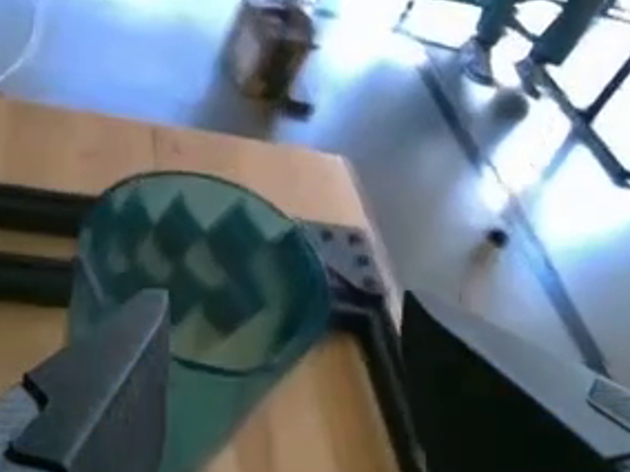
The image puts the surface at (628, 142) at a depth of 3.24 m.
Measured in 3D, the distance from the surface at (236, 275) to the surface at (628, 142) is 3.21 m.
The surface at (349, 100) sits 2.62 m from the camera.
